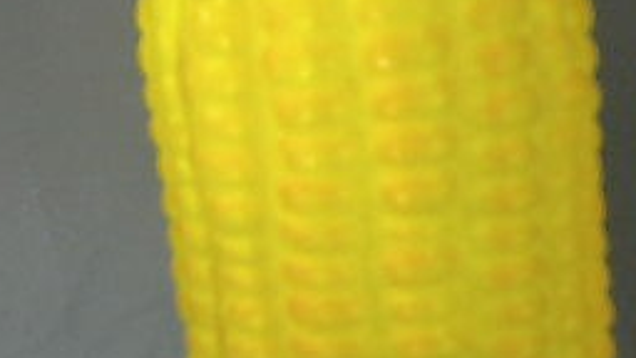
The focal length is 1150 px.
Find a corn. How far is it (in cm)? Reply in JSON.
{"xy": [363, 13], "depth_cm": 11.2}
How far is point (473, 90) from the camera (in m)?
0.113
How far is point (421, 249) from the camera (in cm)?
11.3
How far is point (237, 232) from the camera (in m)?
0.118
